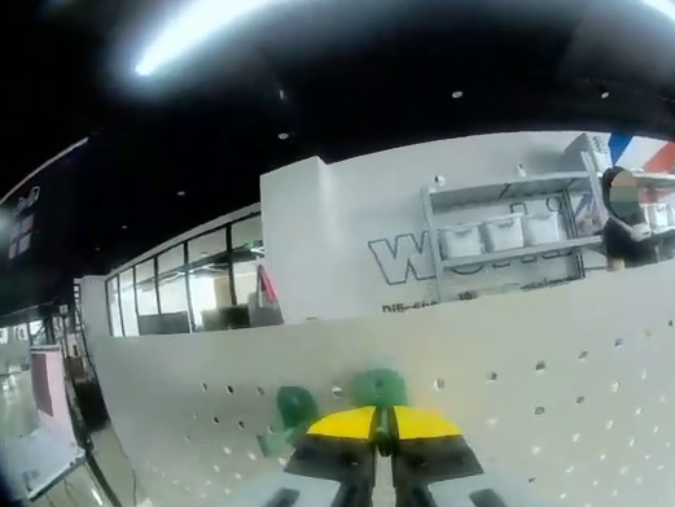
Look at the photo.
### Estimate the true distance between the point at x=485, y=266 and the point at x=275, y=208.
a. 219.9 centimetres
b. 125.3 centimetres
a.

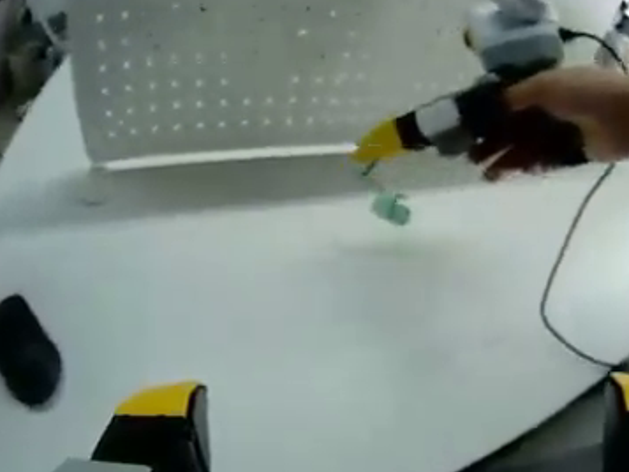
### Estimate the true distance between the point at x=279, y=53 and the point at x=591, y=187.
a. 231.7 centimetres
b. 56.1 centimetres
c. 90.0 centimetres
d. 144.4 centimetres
b.

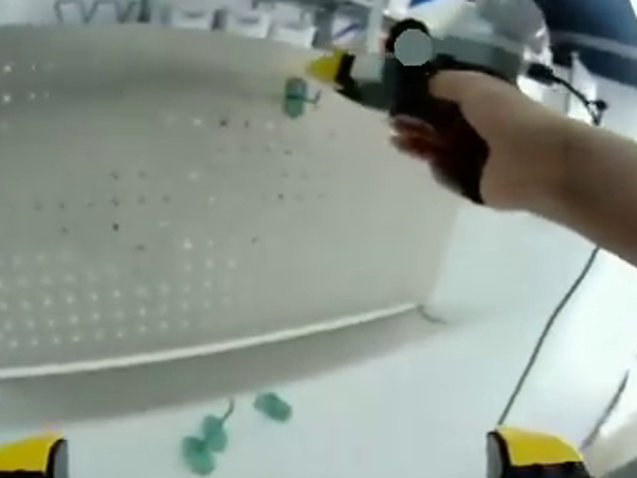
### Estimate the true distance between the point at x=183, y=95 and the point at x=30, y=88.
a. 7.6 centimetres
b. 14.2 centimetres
b.

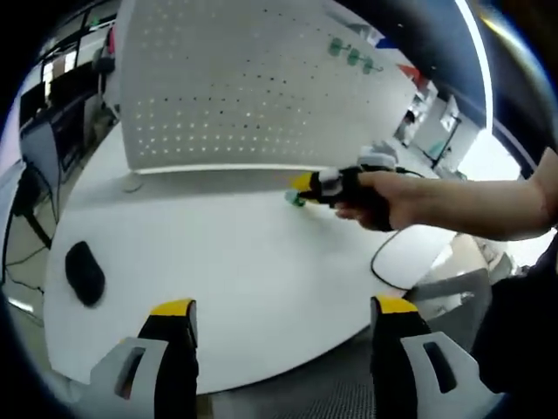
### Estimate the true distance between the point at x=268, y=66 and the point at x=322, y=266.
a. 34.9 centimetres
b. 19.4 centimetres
a.

